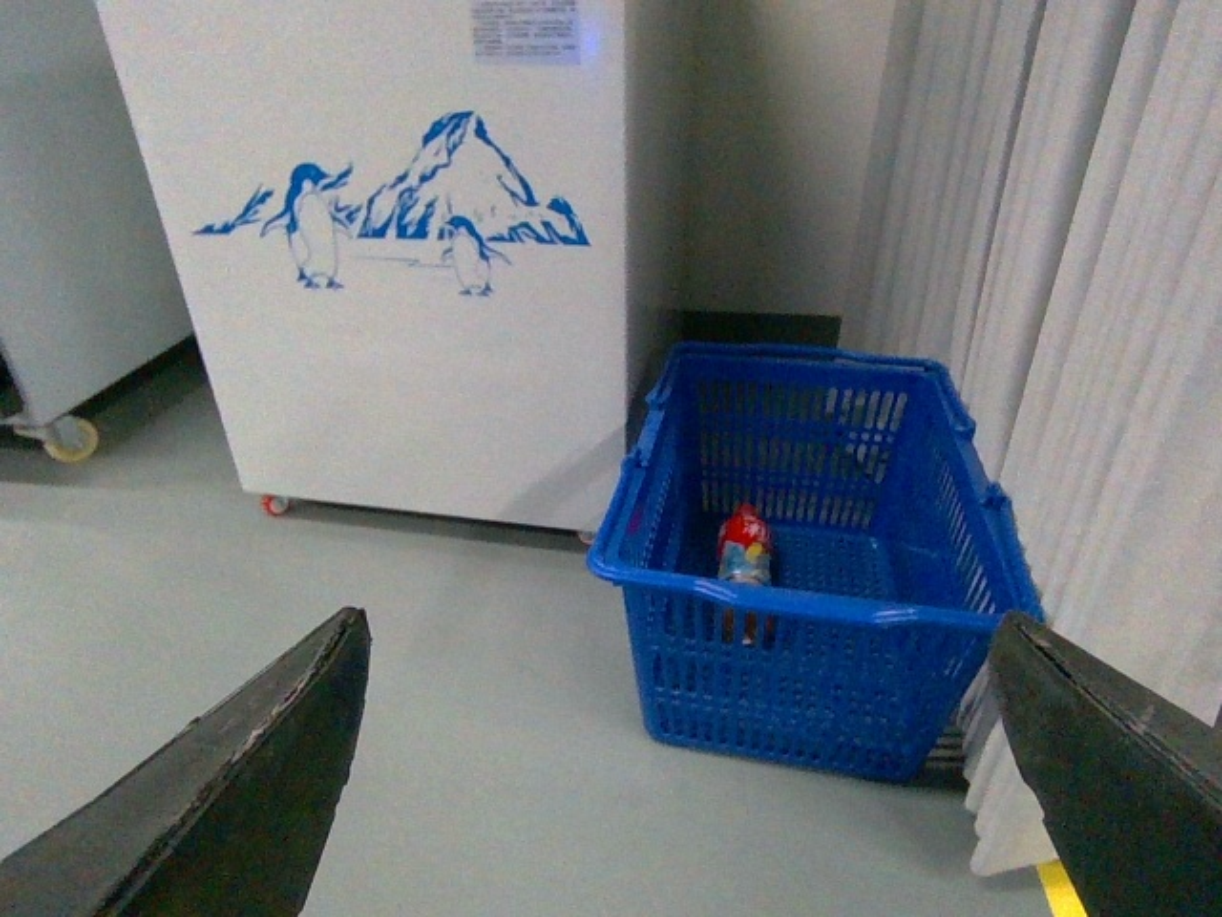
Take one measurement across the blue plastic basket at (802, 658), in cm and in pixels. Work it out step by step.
True size ≈ 32.4 cm
Edges: (599, 532), (1033, 587)
Size in pixels = √((1033 − 599)² + (587 − 532)²) = 437 px
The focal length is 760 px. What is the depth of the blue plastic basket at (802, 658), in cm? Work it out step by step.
Depth = focal length × true size / size in pixels = 760 × 32.4 / 437 = 56.3 cm
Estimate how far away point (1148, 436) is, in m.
0.43
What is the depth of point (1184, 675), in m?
0.47
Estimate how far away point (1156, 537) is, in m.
0.44
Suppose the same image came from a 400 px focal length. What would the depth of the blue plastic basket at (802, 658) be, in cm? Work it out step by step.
Depth = focal length × true size / size in pixels = 400 × 32.4 / 437 = 29.7 cm
